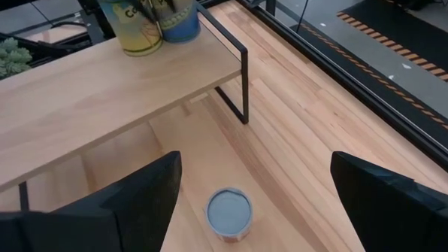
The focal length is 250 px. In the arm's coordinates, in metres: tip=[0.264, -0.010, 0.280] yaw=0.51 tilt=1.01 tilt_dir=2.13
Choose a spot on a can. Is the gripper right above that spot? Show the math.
Can: pixel (137, 33)
Where the gripper would land: below the image
Error right in the image ≈ -0.167 m
Error up in the image ≈ 0.269 m
Image right, in the arm's axes = (cos(yaw), sin(yaw)) = (cos(0.51), sin(0.51)) = (0.873, 0.488)
Image up, in the arm's axes = (-sin(yaw), cos(yaw)) = (-0.488, 0.873)
Move = error right × image right + error up × image up = -0.167 × (0.873, 0.488) + 0.269 × (-0.488, 0.873) = (-0.277, 0.153) m
New position = tip + move = (0.264, -0.010) + (-0.277, 0.153) = (-0.013, 0.143) m
Distance to move = √((-0.277)² + 0.153²) = 0.316 m
Lined up (within 0.02 m)? 0.316 ≥ 0.02, so no
